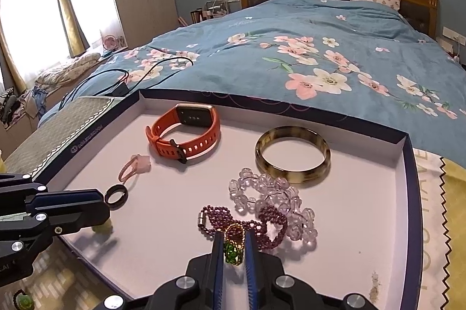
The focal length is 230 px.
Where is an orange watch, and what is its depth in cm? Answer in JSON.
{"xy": [188, 114], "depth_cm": 21.9}
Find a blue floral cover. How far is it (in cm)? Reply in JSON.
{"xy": [351, 58], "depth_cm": 55.9}
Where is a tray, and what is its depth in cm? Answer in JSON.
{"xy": [367, 204], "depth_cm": 14.6}
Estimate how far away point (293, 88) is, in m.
0.38
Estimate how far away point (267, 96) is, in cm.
38.6
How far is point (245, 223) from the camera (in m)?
0.14
